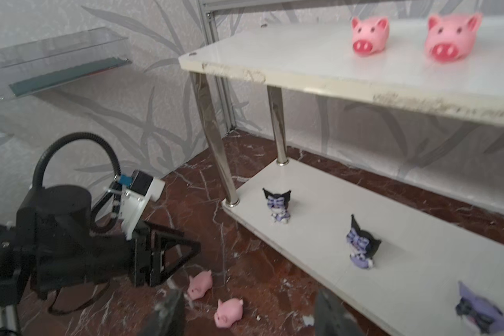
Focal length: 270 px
Query: First claim: the small pink plastic pig at (450, 42) is not nearer the camera than the smooth pink pig at (202, 283). Second claim: the smooth pink pig at (202, 283) is not nearer the camera than the small pink plastic pig at (450, 42). Which is accurate, the second claim or the first claim?
A: the first claim
B: the second claim
Result: B
Query: Pushing the small pink plastic pig at (450, 42) over toward the smooth pink pig at (202, 283): right or left, camera view?
A: right
B: left
Result: B
Query: Placing cropped thumbnails of the small pink plastic pig at (450, 42) and the smooth pink pig at (202, 283) side by side in their original left-to-right order, which would be at the right end, the small pink plastic pig at (450, 42) or the smooth pink pig at (202, 283)?
A: the smooth pink pig
B: the small pink plastic pig
Result: B
